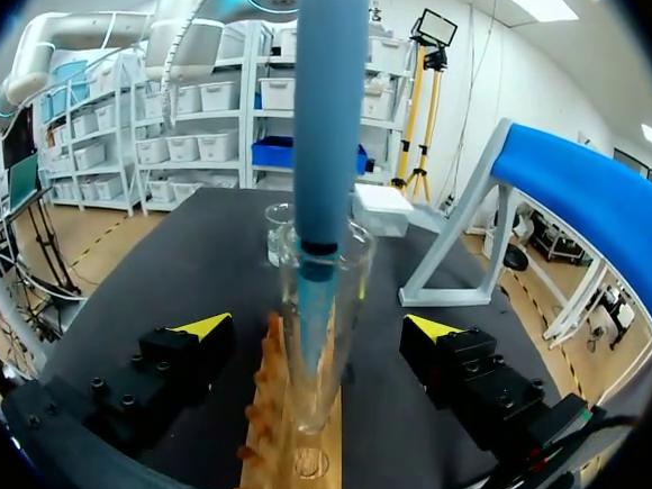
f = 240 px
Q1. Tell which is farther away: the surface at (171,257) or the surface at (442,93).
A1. I'd go with the surface at (442,93).

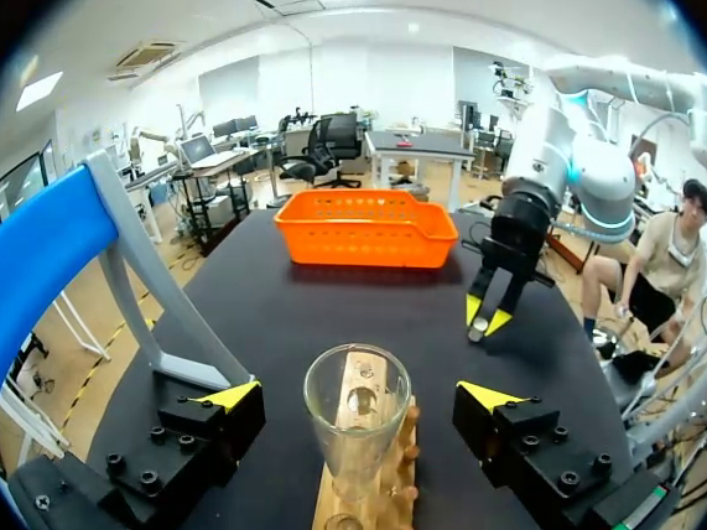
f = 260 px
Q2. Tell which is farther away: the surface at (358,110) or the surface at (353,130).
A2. I'd go with the surface at (358,110).

